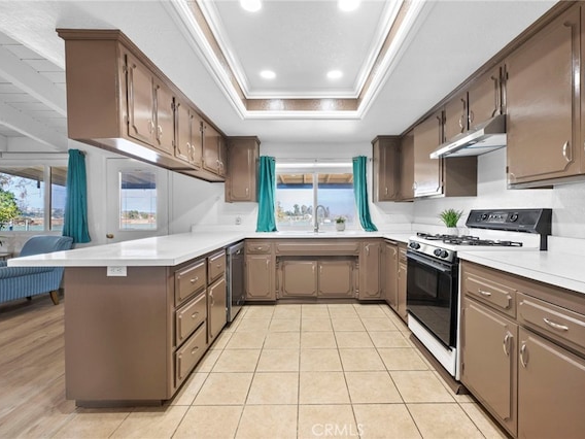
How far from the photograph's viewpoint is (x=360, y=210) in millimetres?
4076

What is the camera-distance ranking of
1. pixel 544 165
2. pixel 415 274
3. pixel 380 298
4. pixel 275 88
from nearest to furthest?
pixel 544 165, pixel 415 274, pixel 275 88, pixel 380 298

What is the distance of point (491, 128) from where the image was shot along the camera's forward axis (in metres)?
1.79

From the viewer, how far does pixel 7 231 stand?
15.1ft

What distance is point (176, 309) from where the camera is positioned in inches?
70.7

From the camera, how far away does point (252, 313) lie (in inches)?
132

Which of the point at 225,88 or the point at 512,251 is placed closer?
the point at 512,251

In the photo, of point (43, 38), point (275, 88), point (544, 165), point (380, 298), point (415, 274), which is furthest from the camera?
point (380, 298)

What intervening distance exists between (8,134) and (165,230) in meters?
3.06

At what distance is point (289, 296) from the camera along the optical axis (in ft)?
11.9

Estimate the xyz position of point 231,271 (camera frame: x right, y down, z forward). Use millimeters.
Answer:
(-653, 560, 2965)

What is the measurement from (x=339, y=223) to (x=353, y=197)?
516mm

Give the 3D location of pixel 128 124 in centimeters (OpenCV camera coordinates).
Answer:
(-106, -62, 182)

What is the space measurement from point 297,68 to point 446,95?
1422mm

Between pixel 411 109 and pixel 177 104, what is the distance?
232 centimetres

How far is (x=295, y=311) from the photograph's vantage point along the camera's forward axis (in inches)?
133

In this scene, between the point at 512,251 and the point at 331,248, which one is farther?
the point at 331,248

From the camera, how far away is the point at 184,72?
220 centimetres

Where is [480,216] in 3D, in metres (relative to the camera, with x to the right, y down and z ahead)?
(1.72, -0.02, 2.42)

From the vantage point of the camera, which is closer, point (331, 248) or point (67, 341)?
point (67, 341)

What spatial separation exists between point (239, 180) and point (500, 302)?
333 centimetres

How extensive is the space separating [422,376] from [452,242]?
1030 millimetres

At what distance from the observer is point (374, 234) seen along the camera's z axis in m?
3.60
